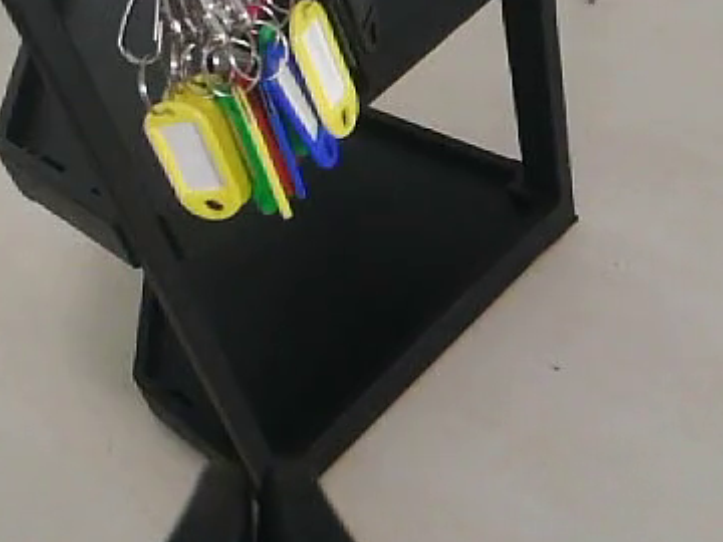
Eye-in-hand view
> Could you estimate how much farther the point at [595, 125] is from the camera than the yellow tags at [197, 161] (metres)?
0.294
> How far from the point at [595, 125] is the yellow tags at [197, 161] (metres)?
0.352
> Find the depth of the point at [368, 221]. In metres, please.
0.558
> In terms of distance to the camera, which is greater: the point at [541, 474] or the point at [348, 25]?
point at [541, 474]
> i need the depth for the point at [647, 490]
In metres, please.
0.423
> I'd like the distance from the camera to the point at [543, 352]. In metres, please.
0.485
